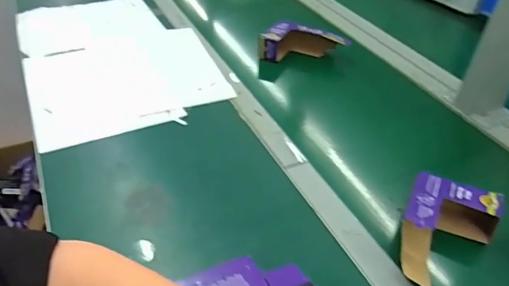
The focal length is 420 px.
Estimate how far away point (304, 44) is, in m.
0.796
